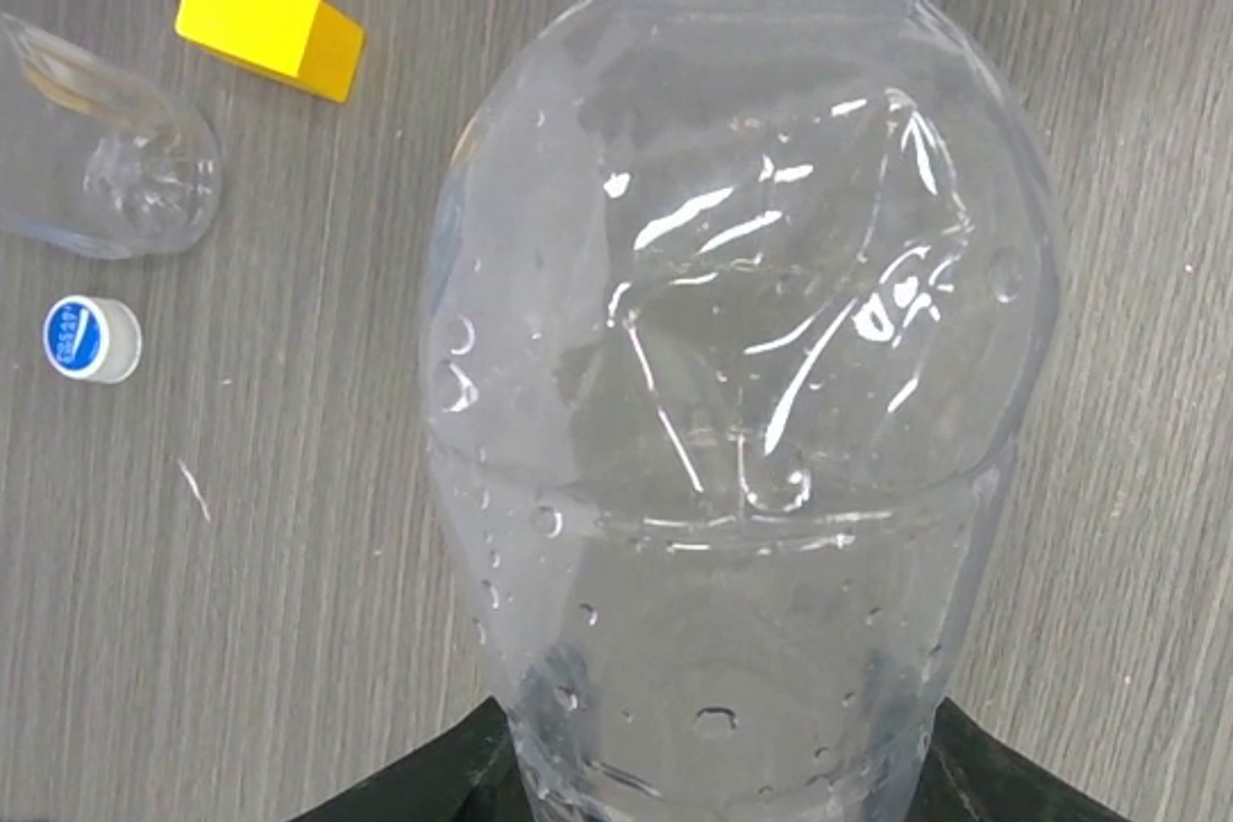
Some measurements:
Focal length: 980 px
Prompt: Give your best guess for how wide the cap at (89, 334) is.
Response: 3.3 cm.

